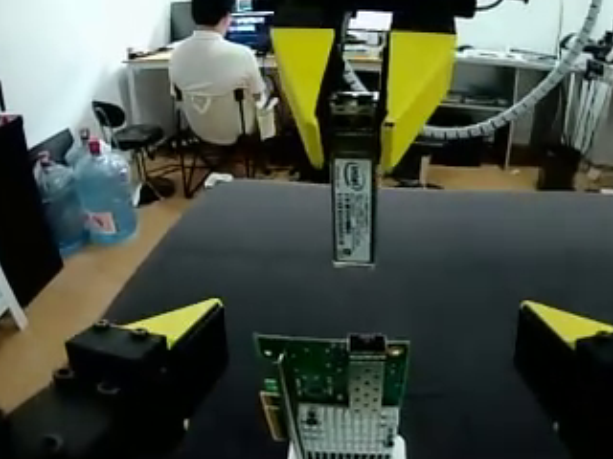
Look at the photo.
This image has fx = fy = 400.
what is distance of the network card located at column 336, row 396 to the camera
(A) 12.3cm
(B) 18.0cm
(B) 18.0cm
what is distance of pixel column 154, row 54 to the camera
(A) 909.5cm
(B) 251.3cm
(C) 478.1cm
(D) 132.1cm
(B) 251.3cm
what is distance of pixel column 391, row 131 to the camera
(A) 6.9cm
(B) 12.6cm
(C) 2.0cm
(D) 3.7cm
(B) 12.6cm
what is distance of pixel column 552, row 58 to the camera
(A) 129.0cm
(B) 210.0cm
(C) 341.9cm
(B) 210.0cm
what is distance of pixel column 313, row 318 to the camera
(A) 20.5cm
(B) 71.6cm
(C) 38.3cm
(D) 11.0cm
(C) 38.3cm
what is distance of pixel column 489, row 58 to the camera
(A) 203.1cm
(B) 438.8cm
(A) 203.1cm
